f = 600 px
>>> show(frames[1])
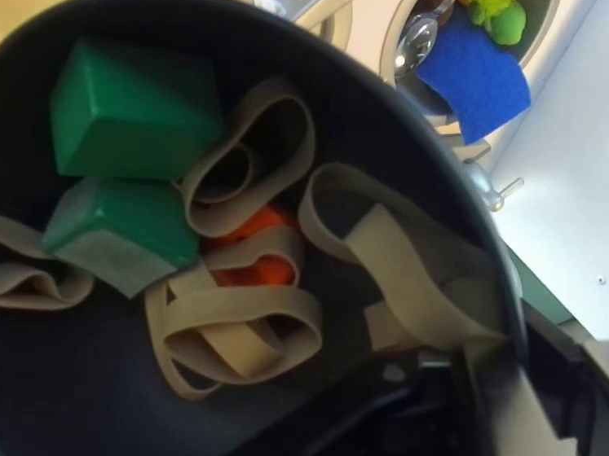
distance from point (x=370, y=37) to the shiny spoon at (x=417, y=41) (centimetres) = 6
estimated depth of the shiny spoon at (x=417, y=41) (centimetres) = 43
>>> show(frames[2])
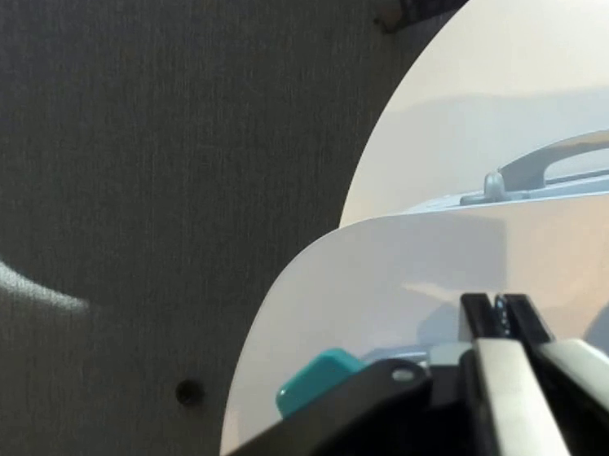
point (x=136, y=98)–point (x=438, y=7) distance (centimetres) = 75
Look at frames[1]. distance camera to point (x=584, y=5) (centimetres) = 47
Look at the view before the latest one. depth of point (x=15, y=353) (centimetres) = 20
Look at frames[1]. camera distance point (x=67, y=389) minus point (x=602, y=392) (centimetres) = 11
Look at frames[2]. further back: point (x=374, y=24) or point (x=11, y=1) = point (x=11, y=1)
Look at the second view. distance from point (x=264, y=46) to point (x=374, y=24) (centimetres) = 26
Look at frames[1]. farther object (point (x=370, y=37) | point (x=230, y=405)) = point (x=370, y=37)
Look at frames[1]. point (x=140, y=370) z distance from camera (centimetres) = 22
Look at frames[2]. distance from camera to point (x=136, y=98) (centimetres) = 154
